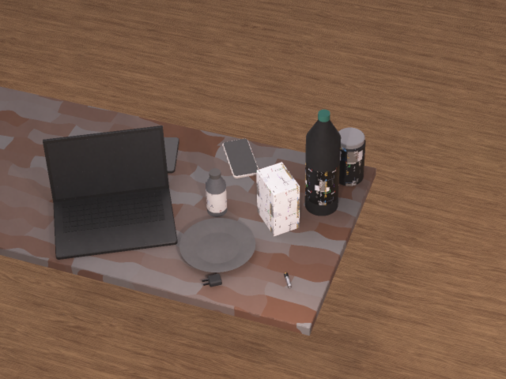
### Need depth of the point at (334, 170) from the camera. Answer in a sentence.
Judging by eye, the point at (334, 170) is 284 centimetres from the camera.

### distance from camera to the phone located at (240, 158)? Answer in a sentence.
In this image, the depth of the phone located at (240, 158) is roughly 310 centimetres.

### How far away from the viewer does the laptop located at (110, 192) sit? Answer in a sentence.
The laptop located at (110, 192) has a depth from the camera of 299 centimetres.

